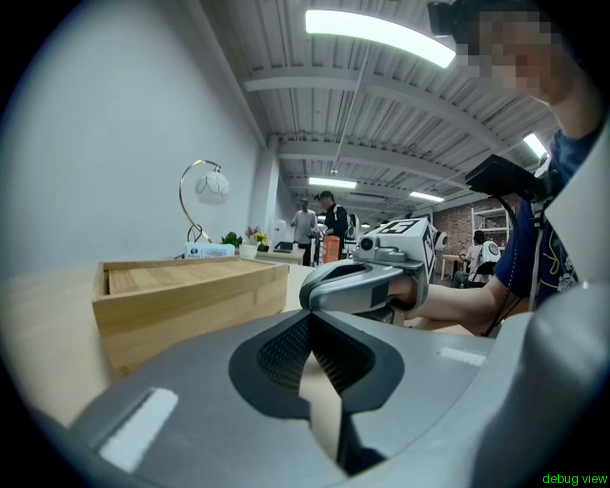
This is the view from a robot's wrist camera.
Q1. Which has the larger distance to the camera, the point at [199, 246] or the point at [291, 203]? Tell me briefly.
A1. Probably the point at [291, 203].

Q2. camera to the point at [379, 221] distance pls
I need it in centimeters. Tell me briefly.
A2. Maybe 459cm.

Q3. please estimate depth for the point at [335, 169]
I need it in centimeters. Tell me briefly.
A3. I'd estimate 353cm.

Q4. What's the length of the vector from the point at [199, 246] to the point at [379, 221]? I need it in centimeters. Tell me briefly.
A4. About 514cm.

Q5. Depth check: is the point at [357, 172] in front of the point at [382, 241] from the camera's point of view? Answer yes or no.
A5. No

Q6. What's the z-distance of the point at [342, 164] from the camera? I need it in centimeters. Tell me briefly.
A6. About 334cm from the camera.

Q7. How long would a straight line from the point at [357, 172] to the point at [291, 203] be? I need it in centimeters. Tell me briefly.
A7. Somewhere around 243cm.

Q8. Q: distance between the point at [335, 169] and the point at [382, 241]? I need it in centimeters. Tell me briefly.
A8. About 393cm, straight-line.

